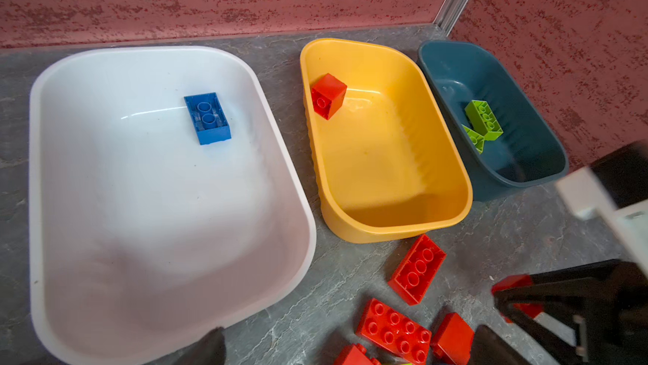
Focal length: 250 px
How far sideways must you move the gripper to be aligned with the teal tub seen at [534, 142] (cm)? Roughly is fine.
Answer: 28 centimeters right
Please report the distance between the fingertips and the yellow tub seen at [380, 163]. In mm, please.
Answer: approx. 257 millimeters
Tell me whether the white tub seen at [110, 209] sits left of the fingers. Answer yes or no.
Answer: yes
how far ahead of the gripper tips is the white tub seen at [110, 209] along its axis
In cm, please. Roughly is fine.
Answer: approx. 13 centimeters
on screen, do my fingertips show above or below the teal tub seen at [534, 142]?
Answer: below
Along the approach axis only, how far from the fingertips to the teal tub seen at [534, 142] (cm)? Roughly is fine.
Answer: approx. 31 centimeters
